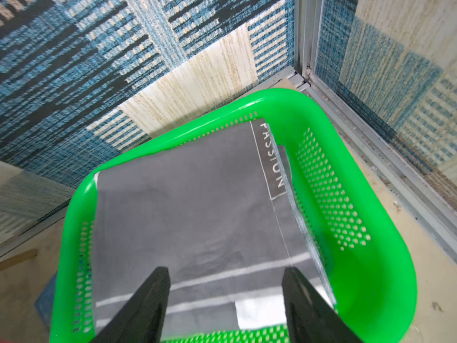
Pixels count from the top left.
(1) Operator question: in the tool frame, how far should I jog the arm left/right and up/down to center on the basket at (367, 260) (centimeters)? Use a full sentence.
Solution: The gripper should go 13.8 centimetres to the right and 7.0 centimetres down.
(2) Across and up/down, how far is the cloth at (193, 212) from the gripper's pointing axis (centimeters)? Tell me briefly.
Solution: Go 4.3 centimetres to the left and 6.8 centimetres down.
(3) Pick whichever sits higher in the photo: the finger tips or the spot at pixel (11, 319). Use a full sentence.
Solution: In the photo, the finger tips appear higher than the spot at pixel (11, 319).
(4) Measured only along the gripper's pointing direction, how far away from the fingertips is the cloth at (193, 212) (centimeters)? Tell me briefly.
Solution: Looks like 13.6 centimetres.
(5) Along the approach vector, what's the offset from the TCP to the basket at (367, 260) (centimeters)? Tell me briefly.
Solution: Looks like 7.1 centimetres.
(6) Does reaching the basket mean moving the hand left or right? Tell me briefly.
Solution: For the basket, it's right.
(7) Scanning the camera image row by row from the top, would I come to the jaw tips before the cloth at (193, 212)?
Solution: No.
